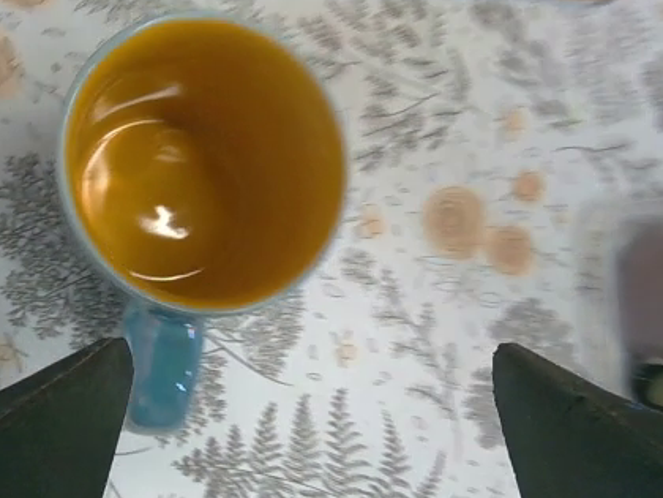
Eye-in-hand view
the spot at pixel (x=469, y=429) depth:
343 mm.
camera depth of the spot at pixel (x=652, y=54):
407 mm.
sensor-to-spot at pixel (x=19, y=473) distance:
93 mm.
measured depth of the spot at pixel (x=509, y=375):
139 mm.
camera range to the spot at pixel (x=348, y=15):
320 mm.
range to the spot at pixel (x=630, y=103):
398 mm.
